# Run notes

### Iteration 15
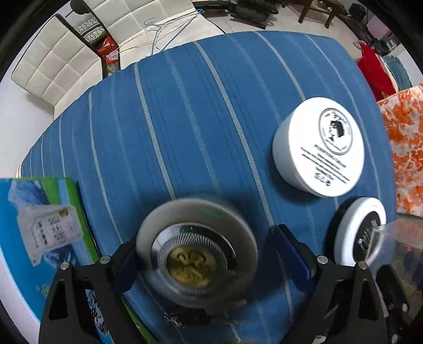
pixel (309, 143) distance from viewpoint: 0.084 metres
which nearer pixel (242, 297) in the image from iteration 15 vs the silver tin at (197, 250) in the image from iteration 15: The silver tin at (197, 250) in the image from iteration 15

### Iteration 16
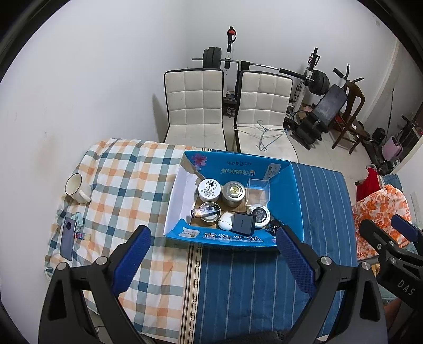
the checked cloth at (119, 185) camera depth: 0.524 metres
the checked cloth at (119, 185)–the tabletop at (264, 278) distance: 0.573 metres
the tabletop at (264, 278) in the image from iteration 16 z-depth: 0.387 metres
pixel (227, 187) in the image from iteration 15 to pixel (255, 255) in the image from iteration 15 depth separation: 0.046 metres
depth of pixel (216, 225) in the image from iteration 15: 0.077 metres
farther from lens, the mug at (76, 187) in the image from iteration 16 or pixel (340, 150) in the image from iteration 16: Pixel (340, 150) in the image from iteration 16
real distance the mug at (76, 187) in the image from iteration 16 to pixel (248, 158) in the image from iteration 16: 0.626 metres
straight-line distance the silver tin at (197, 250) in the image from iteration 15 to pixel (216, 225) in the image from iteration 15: 0.016 metres
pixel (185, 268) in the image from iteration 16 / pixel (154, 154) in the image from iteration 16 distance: 0.429 metres
